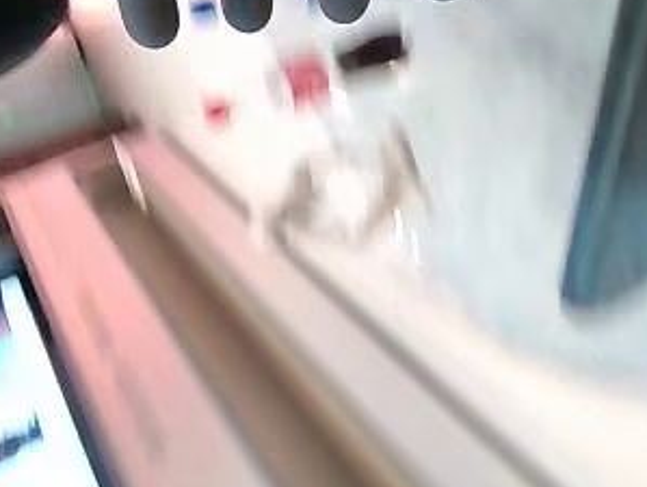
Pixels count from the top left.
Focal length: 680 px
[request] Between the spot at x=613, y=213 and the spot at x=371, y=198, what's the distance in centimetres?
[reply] 27.9 centimeters.
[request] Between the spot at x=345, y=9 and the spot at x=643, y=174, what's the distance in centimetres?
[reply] 42.7 centimeters.
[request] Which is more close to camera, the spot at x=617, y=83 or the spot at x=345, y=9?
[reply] The spot at x=345, y=9.
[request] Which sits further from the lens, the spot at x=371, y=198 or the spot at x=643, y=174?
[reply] The spot at x=371, y=198.
